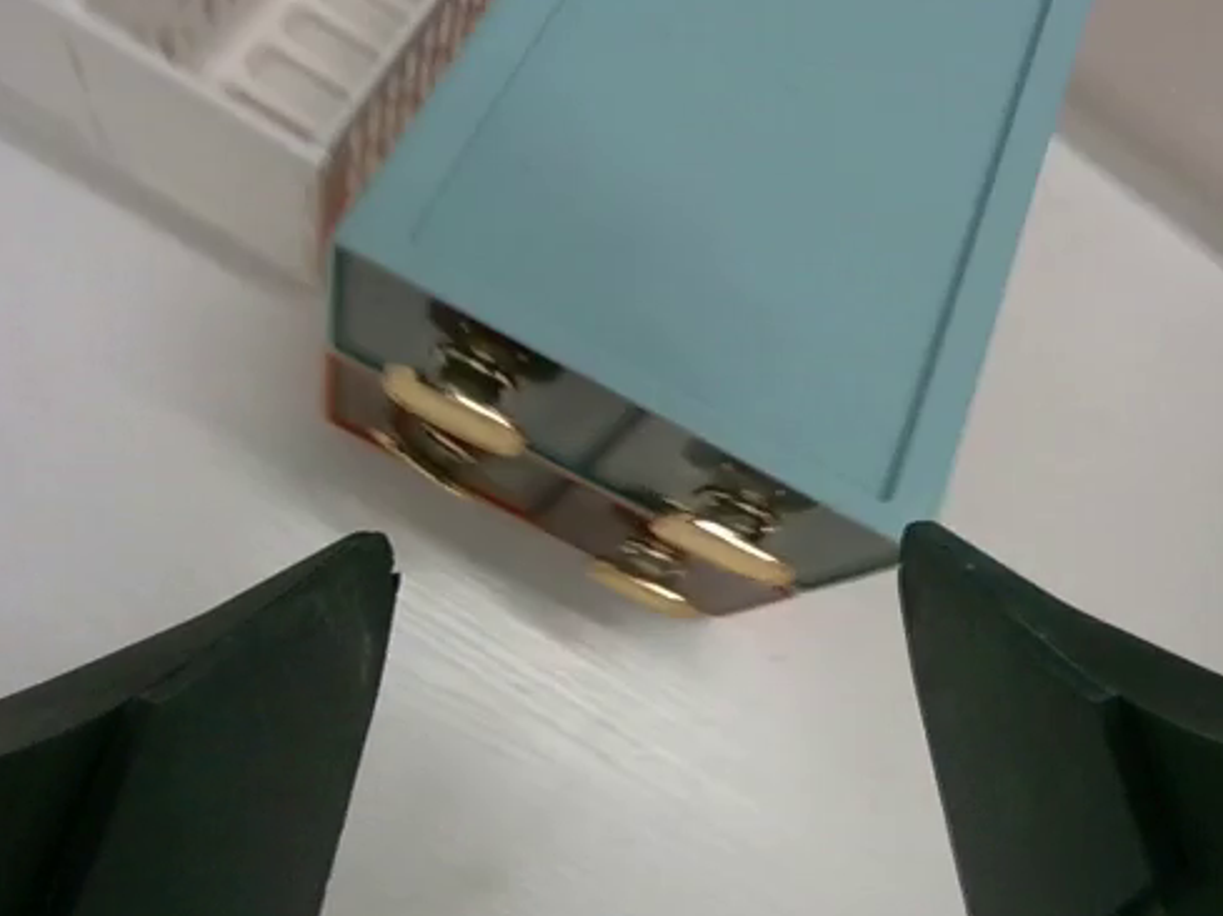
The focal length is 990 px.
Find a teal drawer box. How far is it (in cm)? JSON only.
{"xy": [729, 163], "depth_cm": 26.1}
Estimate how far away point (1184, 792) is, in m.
0.07
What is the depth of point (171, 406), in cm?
33.5
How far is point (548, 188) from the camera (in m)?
0.24
